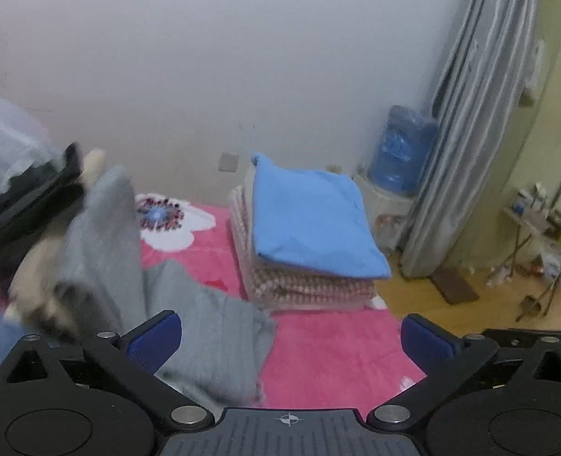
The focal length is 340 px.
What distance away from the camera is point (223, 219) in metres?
0.645

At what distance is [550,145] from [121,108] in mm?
1998

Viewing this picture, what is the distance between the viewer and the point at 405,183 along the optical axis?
1398 mm

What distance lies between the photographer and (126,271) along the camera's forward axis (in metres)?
0.313

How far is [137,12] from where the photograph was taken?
36.38 inches

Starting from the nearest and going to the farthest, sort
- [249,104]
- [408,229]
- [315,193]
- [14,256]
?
[14,256] → [315,193] → [249,104] → [408,229]

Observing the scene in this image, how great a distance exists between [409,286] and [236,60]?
3.856ft

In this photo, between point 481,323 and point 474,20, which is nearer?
point 474,20

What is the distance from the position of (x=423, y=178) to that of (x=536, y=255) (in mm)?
1252

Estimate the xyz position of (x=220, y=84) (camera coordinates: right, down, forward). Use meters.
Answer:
(-0.223, -0.530, 1.171)

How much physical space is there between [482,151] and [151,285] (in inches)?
50.87

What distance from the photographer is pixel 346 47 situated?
118.6 cm

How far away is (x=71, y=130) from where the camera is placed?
109.6 cm

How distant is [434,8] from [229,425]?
1595 millimetres

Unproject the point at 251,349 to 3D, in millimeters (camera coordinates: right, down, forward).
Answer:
(-35, 142, 379)

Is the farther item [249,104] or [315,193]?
[249,104]

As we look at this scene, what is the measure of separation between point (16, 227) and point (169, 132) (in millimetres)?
1078

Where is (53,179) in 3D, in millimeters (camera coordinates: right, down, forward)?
(-203, -44, 254)

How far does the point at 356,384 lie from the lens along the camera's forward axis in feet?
1.299

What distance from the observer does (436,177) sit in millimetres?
1305

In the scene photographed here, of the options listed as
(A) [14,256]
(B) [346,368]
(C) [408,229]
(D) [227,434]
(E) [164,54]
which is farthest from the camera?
(C) [408,229]

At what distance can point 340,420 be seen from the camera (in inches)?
2.30

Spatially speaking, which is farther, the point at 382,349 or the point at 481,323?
the point at 481,323
